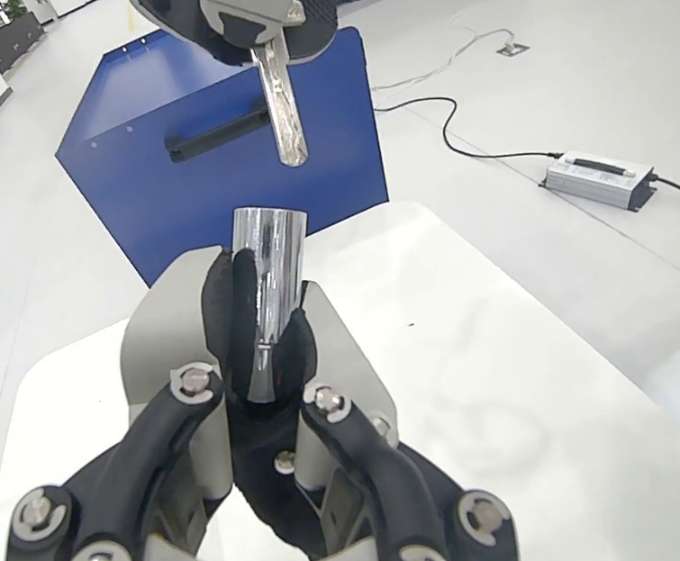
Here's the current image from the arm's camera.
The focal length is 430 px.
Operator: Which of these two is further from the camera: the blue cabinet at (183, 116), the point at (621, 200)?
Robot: the point at (621, 200)
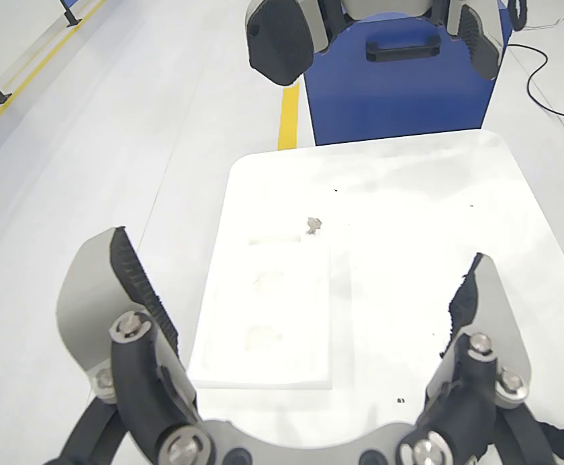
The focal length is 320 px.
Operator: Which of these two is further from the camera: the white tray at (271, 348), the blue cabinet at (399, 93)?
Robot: the blue cabinet
